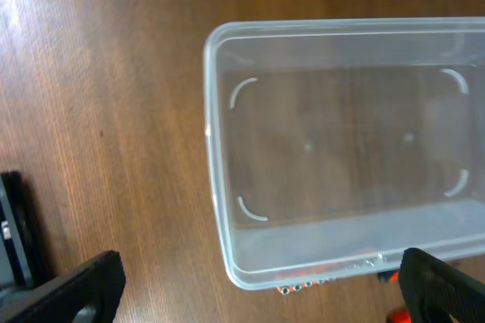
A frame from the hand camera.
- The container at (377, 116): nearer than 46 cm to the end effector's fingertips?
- yep
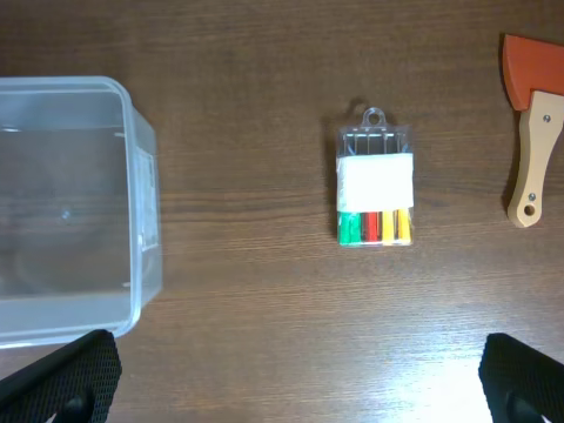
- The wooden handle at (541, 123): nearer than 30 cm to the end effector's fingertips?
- nope
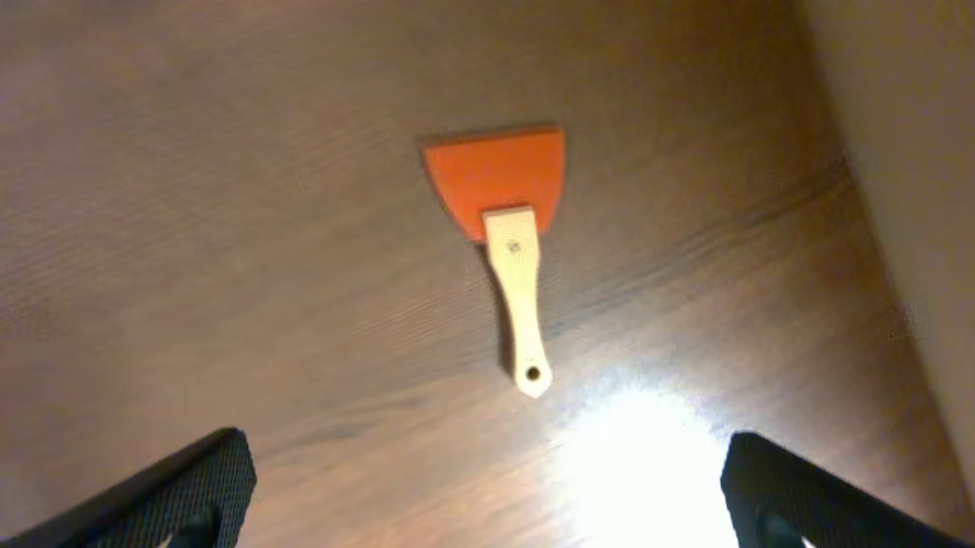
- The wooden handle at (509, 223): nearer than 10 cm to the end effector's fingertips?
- nope
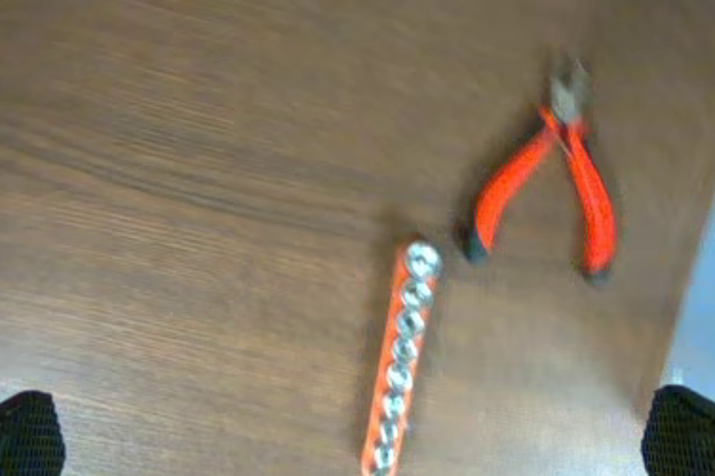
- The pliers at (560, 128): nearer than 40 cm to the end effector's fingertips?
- yep
